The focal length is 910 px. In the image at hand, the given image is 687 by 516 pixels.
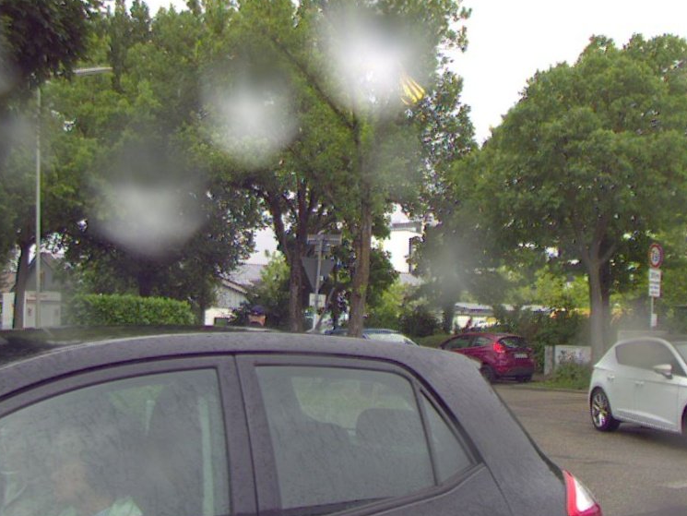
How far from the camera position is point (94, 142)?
31.4 m

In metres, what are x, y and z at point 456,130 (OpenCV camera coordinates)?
(4.17, -4.66, 36.10)

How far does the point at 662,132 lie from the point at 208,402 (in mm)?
20065

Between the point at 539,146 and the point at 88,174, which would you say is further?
the point at 88,174

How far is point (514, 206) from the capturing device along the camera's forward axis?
22.7m

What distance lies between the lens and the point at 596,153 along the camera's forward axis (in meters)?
22.5

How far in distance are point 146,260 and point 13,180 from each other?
58.9ft

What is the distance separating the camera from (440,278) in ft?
130

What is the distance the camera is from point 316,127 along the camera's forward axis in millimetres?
17220

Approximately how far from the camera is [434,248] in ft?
121

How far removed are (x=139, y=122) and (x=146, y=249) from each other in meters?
17.2

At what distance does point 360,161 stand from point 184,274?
33.1m

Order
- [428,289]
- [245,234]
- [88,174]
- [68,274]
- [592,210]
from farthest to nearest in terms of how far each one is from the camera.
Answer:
[68,274] → [245,234] → [428,289] → [88,174] → [592,210]

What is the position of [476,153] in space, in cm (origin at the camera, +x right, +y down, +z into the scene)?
(362, -276, 2636)

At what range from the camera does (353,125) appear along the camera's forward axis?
19948 mm

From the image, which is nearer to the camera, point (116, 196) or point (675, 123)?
point (675, 123)

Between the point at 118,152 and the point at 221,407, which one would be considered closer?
the point at 221,407

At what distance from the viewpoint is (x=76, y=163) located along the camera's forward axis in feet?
99.0

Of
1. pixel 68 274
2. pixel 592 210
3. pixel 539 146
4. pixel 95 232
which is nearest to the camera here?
pixel 539 146

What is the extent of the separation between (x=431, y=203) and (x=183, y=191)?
939 cm

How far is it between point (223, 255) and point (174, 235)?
12.6ft

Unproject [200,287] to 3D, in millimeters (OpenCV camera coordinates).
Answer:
(-8830, 1717, 54774)

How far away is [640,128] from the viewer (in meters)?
25.6
